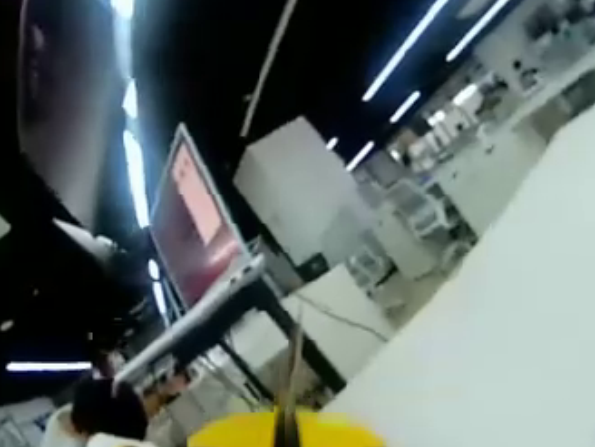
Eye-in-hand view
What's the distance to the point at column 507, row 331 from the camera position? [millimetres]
264 millimetres
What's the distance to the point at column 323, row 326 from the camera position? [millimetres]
1876 millimetres
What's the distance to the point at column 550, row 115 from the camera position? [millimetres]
2229 millimetres
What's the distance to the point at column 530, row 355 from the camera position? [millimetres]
210 millimetres
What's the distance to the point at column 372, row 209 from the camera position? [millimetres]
4009 millimetres
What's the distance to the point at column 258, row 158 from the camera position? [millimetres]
4684 millimetres
